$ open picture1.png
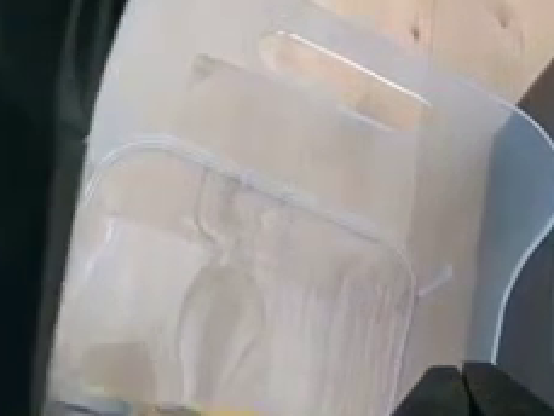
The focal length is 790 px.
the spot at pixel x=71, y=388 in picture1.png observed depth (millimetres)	232
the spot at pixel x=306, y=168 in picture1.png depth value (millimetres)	292
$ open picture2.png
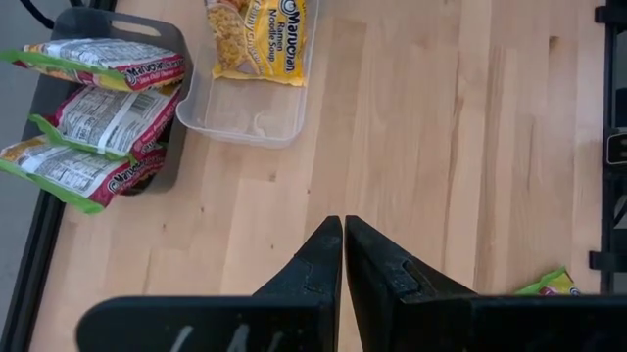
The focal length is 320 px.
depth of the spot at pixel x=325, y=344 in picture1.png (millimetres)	264
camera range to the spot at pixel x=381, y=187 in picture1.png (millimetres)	299
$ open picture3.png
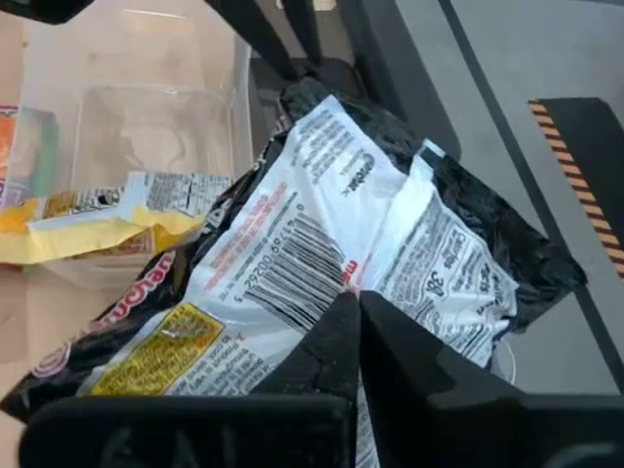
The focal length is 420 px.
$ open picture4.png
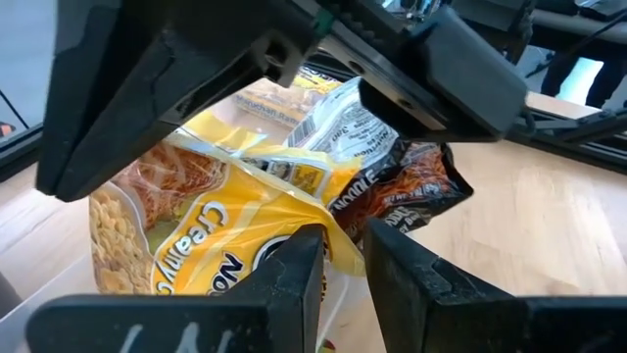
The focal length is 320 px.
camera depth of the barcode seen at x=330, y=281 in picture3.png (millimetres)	121
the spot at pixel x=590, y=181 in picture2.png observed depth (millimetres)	452
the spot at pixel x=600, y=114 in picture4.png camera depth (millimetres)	369
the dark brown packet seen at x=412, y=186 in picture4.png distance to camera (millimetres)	159
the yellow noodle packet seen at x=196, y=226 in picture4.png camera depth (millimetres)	109
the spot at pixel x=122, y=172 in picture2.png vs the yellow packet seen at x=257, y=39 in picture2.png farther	yellow packet seen at x=257, y=39 in picture2.png
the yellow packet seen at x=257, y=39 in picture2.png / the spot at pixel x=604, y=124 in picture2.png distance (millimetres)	513
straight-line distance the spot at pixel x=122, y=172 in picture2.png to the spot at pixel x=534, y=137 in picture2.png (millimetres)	529
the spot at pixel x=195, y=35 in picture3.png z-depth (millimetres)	393
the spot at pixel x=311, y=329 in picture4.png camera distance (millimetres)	75
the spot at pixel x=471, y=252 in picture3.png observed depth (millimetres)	141
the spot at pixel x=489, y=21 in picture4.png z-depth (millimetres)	337
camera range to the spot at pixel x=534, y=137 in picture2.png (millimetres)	453
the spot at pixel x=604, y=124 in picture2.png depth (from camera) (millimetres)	465
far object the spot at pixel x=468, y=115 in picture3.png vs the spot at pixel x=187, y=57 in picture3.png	spot at pixel x=468, y=115 in picture3.png
